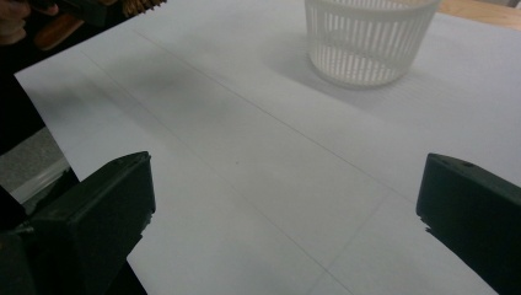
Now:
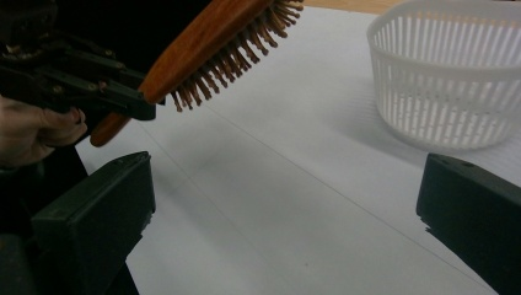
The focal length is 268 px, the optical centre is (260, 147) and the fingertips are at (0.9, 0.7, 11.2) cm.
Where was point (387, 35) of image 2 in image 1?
out of view
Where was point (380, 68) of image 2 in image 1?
[312, 13]
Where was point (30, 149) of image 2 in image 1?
out of view
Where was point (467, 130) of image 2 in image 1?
[374, 68]
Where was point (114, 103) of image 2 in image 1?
[68, 3]
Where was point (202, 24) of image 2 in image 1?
out of view
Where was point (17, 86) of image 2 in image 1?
out of view
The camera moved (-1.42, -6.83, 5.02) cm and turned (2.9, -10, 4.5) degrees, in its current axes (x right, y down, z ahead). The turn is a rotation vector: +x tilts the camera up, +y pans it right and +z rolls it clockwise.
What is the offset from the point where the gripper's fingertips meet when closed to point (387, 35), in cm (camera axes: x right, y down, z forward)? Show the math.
Match in image 1: out of view, so can't triangulate
Depth by eye ≈ 26.9 cm
Right of the camera ≈ 12.9 cm
Down from the camera ≈ -11.4 cm
Offset = (right, down, depth) − fingertips = (12.9, -11.4, 26.9) − (0.9, 0.7, 11.2) = (12.0, -12.1, 15.7) cm
Would closing now pinch that exact spot? no
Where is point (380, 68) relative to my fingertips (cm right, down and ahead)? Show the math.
Match in image 1: (312, 13)
Lens distortion: small
With the camera's turn undone = (312, 13) rotated by (-2.9, 10, -4.5) degrees = (350, 18)
Disparity in y = 18 − 68 = -50 px
Pixels from centre = 18 − 147 = -129 px
Depth = (focal length × move down − pixels from centre × move ahead) ÷ disparity = (268 × (-6.83) − (-129) × 5.02) ÷ (-50) = (-1830.44 − (-647.58)) ÷ (-50) = -1182.86 ÷ (-50) = 23.7 cm
Right of the camera = (x − centre x) × depth ÷ focal length = (380 − 260) × 23.7 ÷ 268 = 10.6 cm
Down from the camera = (y − centre y) × depth ÷ focal length = (68 − 147) × 23.7 ÷ 268 = -7.0 cm
Offset = (right, down, depth) − fingertips = (10.6, -7.0, 23.7) − (0.9, 0.7, 11.2) = (9.7, -7.7, 12.5) cm
Would closing now pinch that exact spot? no
